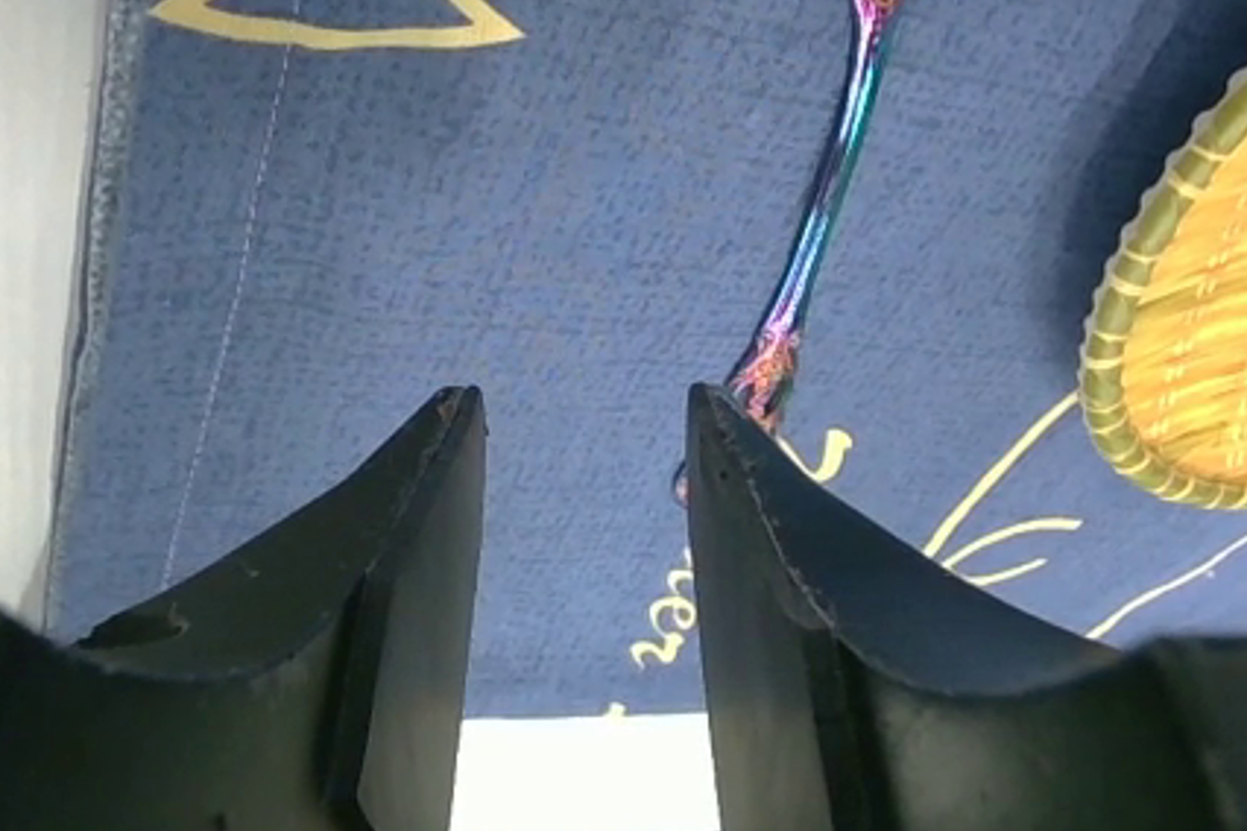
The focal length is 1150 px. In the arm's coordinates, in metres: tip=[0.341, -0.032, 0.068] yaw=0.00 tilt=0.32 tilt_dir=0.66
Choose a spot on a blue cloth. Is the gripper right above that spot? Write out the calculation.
Blue cloth: at (548, 217)
Going straight down, the gripper lands at: (507, 199)
Offset right in the picture ≈ 0.007 m
Offset up in the picture ≈ -0.005 m
Picture right, in the arm's axes = (cos(yaw), sin(yaw)) = (cos(0.00), sin(0.00)) = (1.000, 0.000)
Picture up, in the arm's axes = (-sin(yaw), cos(yaw)) = (0.000, 1.000)
Move = offset right × picture right + offset up × picture up = 0.007 × (1.000, 0.000) + (-0.005) × (0.000, 1.000) = (0.007, -0.005) m
Goal = tip + move = (0.341, -0.032) + (0.007, -0.005) = (0.348, -0.037) m
Distance to move = √(0.007² + (-0.005)²) = 0.009 m
Lined up (within 0.02 m)? 0.009 < 0.02, so yes
